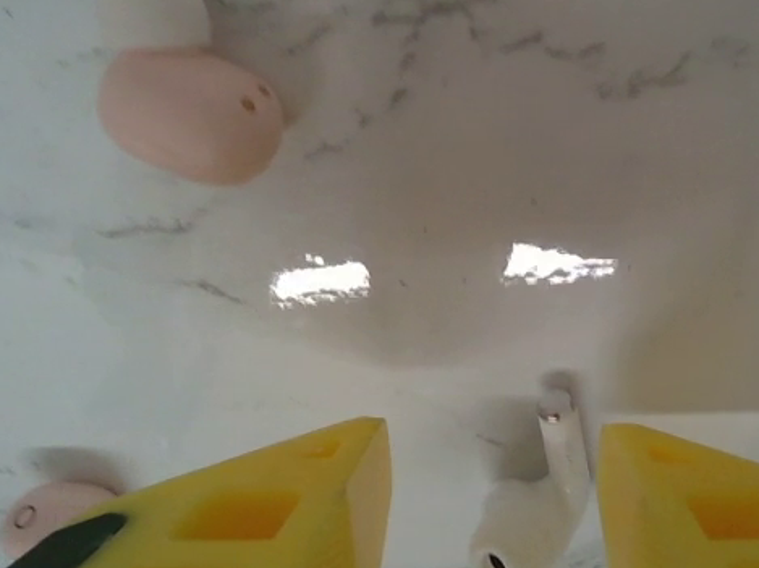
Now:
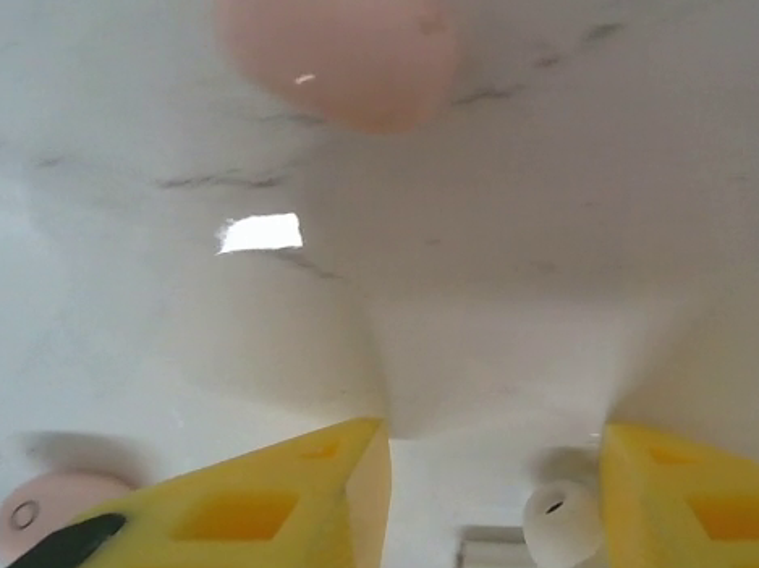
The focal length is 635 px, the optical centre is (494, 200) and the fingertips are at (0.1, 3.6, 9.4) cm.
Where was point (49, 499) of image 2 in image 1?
[47, 503]
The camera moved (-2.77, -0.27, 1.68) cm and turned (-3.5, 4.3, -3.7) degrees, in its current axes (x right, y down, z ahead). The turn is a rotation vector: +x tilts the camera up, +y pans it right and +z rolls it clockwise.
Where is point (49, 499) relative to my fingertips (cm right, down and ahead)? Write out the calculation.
Same point in image 1: (47, 503)
Lens distortion: small
Without the rotation = (47, 503) rotated by (3.5, -4.3, 3.7) degrees = (-34, 441)
Disparity in x = -34 − 49 = -83 px
Pixels from centre = -34 − 494 = -528 px
Depth = (focal length × move right − pixels from centre × move ahead) ÷ disparity = (635 × (-2.77) − (-528) × 1.68) ÷ (-83) = (-1758.95 − (-887.04)) ÷ (-83) = -871.91 ÷ (-83) = 10.5 cm
Right of the camera ≈ -7.5 cm
Down from the camera ≈ 5.0 cm
From the fingertips = (right, down, depth) − fingertips = (-7.5, 5.0, 10.5) − (0.1, 3.6, 9.4) = (-7.6, 1.4, 1.1) cm
If I closed now, would that point be between the fingertips? no
